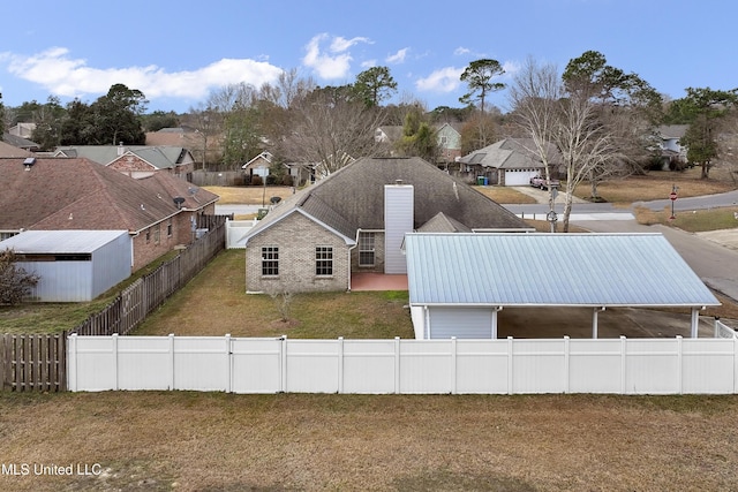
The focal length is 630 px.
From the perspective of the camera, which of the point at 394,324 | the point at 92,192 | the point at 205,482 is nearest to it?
the point at 205,482

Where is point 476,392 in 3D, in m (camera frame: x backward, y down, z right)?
(-14.24, 3.31, 2.43)

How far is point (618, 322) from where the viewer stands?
20750 millimetres

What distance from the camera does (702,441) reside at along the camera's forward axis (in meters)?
12.2

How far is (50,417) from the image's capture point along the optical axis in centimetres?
1282

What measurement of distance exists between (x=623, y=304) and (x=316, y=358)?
8.33 m

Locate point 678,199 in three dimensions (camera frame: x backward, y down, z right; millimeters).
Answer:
(-60594, -4430, 29734)

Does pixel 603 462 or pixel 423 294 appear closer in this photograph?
pixel 603 462

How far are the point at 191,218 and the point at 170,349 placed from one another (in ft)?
84.8

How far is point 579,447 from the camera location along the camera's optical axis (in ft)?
38.4

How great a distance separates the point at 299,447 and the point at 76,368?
6.00 m

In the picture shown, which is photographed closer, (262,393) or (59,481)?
(59,481)

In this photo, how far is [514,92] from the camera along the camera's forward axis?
46438 mm

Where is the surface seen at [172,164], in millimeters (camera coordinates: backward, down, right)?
(-74875, -9716, -23332)

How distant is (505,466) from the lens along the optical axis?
35.6 feet

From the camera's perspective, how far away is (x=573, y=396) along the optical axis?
14.2 m

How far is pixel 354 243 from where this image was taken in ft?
86.6

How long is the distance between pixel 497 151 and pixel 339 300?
2147 inches

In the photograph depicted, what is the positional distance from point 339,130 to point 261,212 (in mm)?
18127

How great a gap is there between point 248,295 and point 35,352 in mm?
11973

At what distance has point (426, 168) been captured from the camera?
111 ft

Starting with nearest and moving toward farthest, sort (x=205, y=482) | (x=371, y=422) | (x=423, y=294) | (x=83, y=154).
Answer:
(x=205, y=482), (x=371, y=422), (x=423, y=294), (x=83, y=154)
